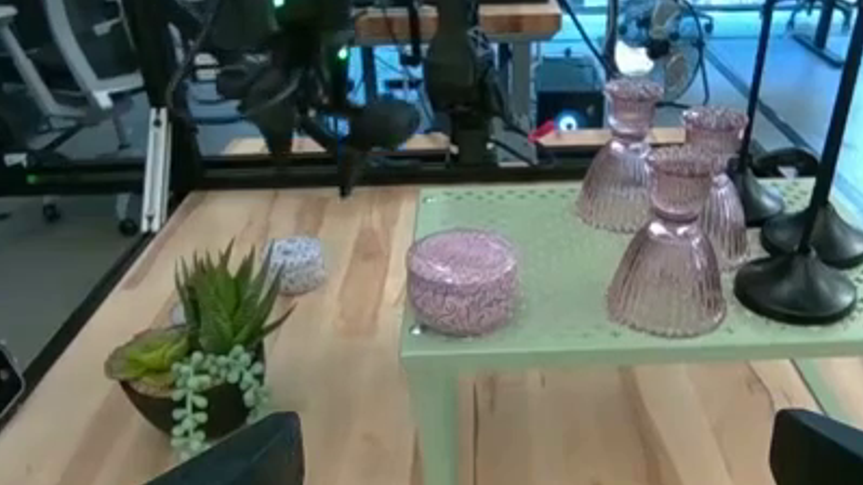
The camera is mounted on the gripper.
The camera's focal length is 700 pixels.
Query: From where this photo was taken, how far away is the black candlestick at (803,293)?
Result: 0.398 m
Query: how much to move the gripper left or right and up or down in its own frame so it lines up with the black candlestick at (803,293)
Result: 0.168 m right, 0.063 m down
